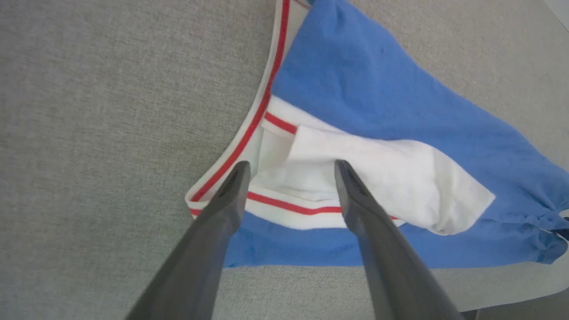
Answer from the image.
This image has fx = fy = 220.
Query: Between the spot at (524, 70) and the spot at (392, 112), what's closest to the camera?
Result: Pretty sure it's the spot at (392, 112).
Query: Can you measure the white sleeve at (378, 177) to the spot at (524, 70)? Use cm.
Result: My estimate is 27.7 centimetres.
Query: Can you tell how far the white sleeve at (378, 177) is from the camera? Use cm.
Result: Looks like 12.8 centimetres.
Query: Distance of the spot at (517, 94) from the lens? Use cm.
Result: 23.1 centimetres or so.
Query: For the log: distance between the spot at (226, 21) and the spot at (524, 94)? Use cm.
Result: approx 33.2 centimetres
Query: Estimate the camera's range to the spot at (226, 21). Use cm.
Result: 12.9 centimetres.
